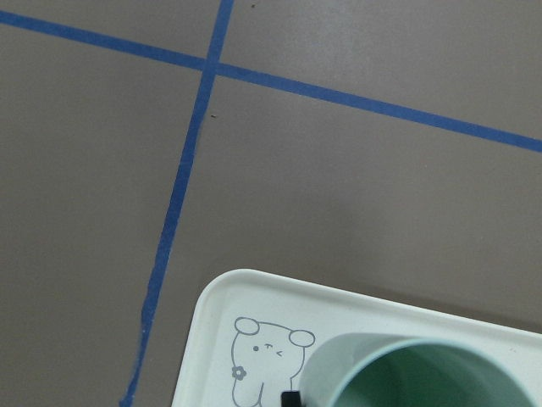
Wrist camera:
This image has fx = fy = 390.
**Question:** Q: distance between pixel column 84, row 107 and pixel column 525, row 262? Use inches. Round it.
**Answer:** 14

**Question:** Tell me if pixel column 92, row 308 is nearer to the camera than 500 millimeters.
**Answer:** Yes

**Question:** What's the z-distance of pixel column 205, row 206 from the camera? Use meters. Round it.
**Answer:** 0.30

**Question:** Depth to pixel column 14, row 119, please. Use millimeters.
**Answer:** 292

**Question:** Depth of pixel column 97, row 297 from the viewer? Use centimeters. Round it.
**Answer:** 29

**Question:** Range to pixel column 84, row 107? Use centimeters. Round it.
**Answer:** 30

